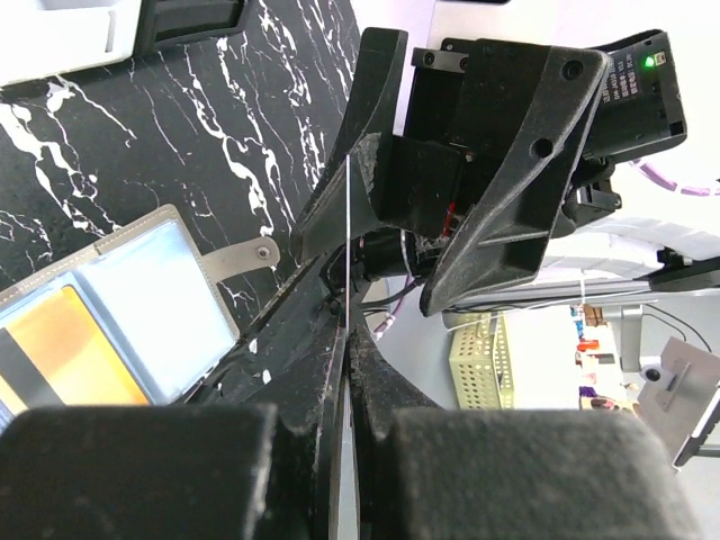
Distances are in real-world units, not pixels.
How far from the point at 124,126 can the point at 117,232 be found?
0.228ft

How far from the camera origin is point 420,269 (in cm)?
47.9

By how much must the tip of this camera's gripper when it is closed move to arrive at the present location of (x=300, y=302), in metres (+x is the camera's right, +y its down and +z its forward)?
(-0.046, 0.008, 0.268)

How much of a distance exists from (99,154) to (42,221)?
5.3cm

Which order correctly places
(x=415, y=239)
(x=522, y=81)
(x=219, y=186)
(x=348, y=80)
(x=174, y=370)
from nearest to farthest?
(x=522, y=81)
(x=174, y=370)
(x=219, y=186)
(x=415, y=239)
(x=348, y=80)

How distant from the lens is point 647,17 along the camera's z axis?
1.796 feet

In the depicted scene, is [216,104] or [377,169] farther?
[216,104]

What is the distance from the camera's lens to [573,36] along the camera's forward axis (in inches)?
22.79

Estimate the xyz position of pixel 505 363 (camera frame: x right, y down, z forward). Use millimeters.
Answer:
(339, 200, 970)

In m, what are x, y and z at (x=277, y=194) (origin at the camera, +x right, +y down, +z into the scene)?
(-0.068, -0.072, 0.401)

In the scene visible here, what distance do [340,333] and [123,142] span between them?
216mm

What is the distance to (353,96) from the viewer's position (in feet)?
0.69

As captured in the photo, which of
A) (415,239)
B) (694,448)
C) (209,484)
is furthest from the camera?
(694,448)

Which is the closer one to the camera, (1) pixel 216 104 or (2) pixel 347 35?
(1) pixel 216 104

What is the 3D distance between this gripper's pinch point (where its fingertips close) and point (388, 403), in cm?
7.1

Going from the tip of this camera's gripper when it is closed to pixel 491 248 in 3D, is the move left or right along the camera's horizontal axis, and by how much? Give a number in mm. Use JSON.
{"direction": "right", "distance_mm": 62}

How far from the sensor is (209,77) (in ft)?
1.11

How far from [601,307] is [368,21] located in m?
0.61

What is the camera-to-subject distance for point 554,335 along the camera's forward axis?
334.7 centimetres

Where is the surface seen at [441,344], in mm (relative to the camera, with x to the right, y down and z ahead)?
(164, 131, 806)

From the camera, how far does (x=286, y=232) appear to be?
16.02 inches

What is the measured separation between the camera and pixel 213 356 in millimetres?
289

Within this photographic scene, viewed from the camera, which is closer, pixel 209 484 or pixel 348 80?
pixel 209 484

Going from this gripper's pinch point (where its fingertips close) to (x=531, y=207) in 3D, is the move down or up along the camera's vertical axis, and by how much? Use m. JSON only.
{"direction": "up", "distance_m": 0.048}

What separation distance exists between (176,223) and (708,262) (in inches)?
19.10

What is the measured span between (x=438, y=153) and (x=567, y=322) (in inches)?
143.04

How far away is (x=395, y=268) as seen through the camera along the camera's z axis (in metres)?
0.51
